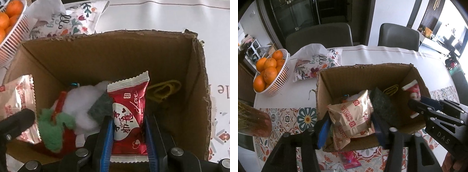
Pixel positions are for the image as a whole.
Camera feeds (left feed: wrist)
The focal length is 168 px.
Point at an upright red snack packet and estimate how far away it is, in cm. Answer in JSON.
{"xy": [127, 110], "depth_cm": 11.2}
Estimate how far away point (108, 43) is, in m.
0.183
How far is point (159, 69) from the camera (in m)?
0.214
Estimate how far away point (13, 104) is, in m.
0.126
